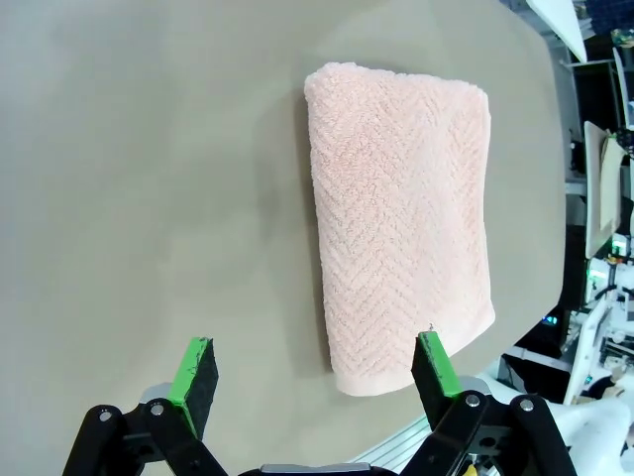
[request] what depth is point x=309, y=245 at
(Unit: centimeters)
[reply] roughly 28.0 cm
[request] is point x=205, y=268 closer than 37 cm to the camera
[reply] yes
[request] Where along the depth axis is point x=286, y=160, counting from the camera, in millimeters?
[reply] roughly 261 mm
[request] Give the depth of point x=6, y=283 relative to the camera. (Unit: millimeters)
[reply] roughly 157 mm
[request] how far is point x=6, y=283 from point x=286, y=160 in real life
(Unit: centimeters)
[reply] roughly 21.2 cm
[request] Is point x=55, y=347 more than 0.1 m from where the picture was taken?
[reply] yes
